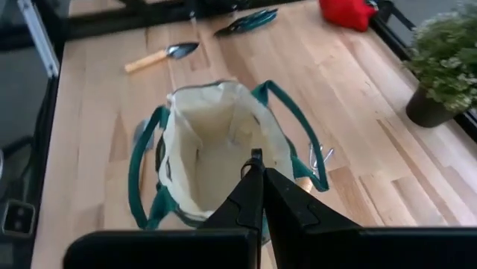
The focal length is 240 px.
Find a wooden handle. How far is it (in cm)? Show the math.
Location: (138, 64)
Edges: (125, 70), (166, 53)
Span in pixels = sqrt((166 - 125)^2 + (70 - 53)^2) = 44 px
Real span ≈ 9.6 cm
Depth = focal length * real span / span in pixels = 240 * 9.6 / 44 = 52.4 cm
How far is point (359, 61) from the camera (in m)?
0.533
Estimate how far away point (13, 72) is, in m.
0.525
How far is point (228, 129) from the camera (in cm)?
40.3
